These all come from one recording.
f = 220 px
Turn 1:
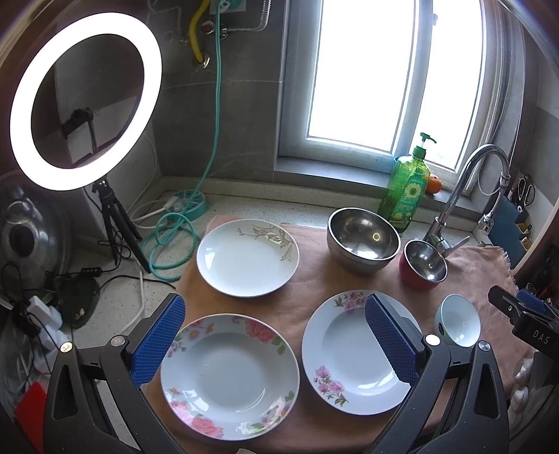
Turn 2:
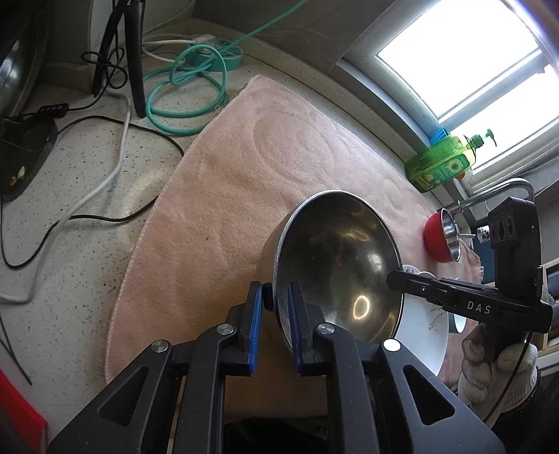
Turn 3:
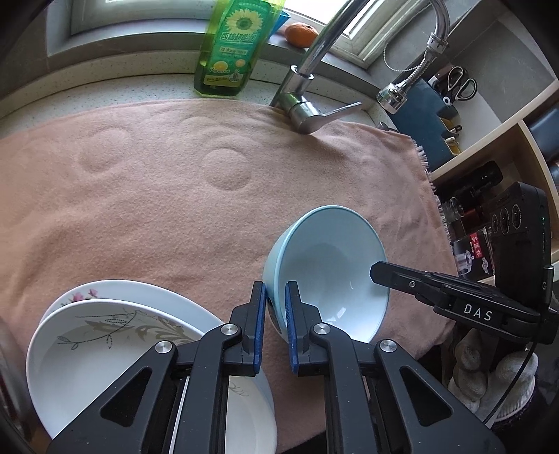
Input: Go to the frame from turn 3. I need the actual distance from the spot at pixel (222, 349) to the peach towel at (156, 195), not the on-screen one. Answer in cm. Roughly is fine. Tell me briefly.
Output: 15 centimeters or so.
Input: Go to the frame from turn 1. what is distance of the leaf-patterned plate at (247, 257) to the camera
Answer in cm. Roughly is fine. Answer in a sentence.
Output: It's roughly 39 centimeters from the lens.
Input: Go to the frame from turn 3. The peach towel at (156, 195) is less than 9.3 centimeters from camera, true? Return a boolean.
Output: false
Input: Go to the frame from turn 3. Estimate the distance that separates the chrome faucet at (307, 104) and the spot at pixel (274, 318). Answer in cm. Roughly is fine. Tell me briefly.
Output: Best guess: 27 centimeters.
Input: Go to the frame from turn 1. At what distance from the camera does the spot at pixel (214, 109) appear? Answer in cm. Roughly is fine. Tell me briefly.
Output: About 46 centimeters from the camera.
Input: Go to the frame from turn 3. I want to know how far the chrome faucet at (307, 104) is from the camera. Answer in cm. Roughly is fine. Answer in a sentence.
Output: Its depth is about 25 centimeters.
